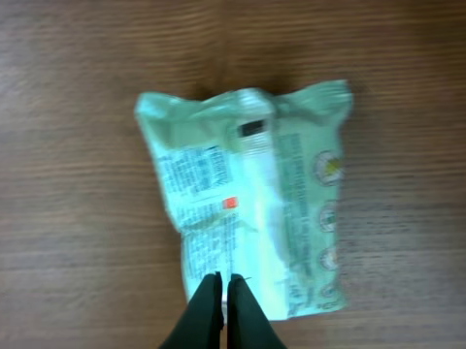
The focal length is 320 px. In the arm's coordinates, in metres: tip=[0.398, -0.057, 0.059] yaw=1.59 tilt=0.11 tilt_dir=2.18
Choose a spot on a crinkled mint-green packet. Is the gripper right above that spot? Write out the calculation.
Crinkled mint-green packet: at (245, 145)
Where the gripper would land: (217, 236)
Gap right in the image ≈ 0.010 m
Gap up in the image ≈ 0.036 m
Image right, in the arm's axes = (cos(yaw), sin(yaw)) = (cos(1.59), sin(1.59)) = (-0.019, 1.000)
Image up, in the arm's axes = (-sin(yaw), cos(yaw)) = (-1.000, -0.019)
Move = gap right × image right + gap up × image up = 0.010 × (-0.019, 1.000) + 0.036 × (-1.000, -0.019) = (-0.036, 0.009) m
New position = tip + move = (0.398, -0.057) + (-0.036, 0.009) = (0.362, -0.048) m
Distance to move = √((-0.036)² + 0.009²) = 0.037 m
Lined up (within 0.02 m)? 0.037 ≥ 0.02, so no
